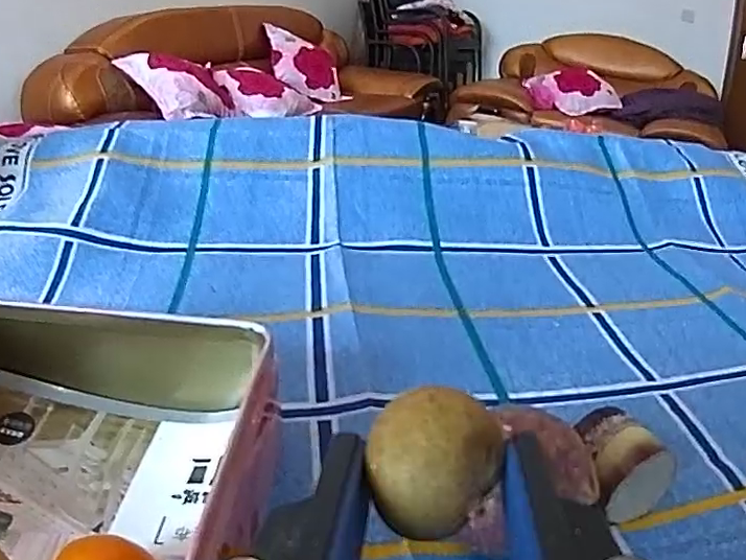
Query: Tell which is farther away: the kiwi-like fruit at <432, 446> or the blue checked cloth.
Result: the blue checked cloth
Query: the kiwi-like fruit at <432, 446>, width
Result: 0.023 metres
